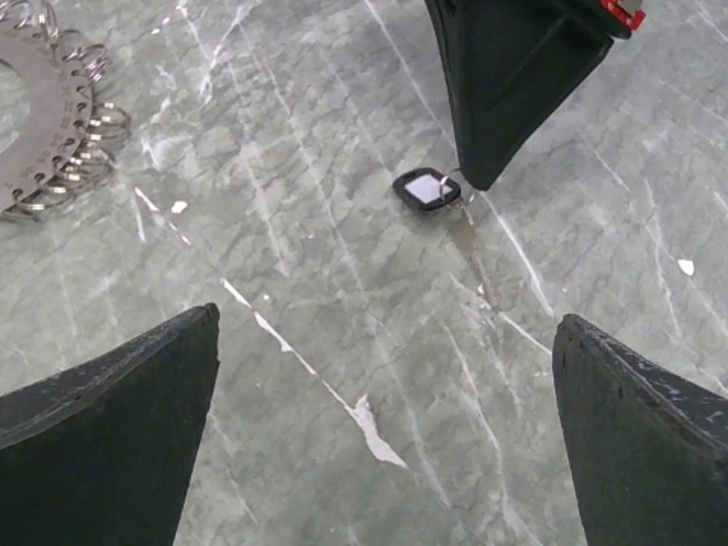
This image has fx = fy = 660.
What distance is the point at <291, 258> from the camera at? Use cm.
Answer: ~29.3 cm
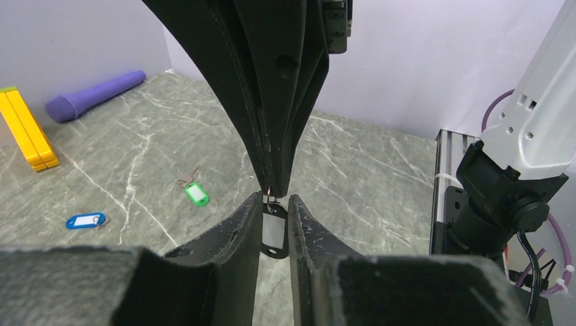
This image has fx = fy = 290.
What distance is the point at <380, 132> from the camera at? Use cm.
Answer: ~60.5 cm
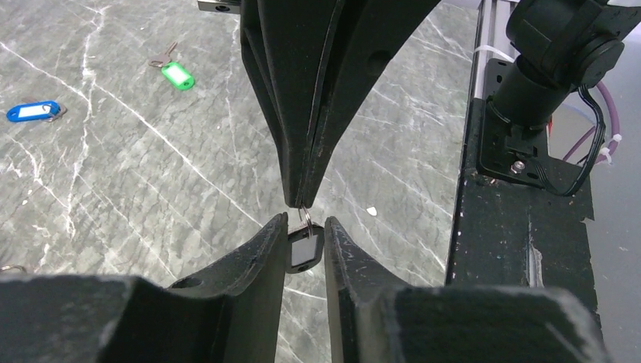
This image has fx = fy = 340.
What distance is the point at <299, 166> from the camera at? Use cm.
Answer: ~13.7 cm
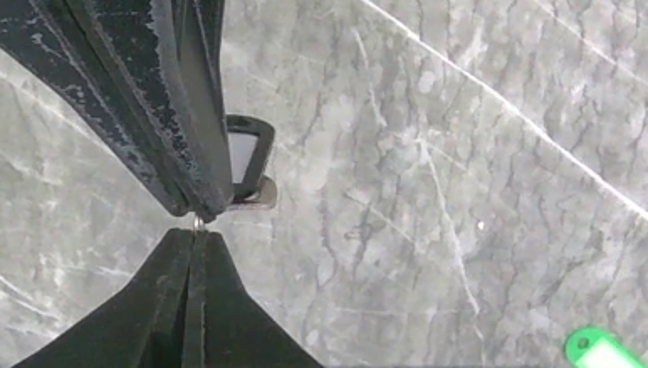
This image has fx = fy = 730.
What distance is the point at <0, 148> from the camera at? Use cm.
Answer: ~34.0 cm
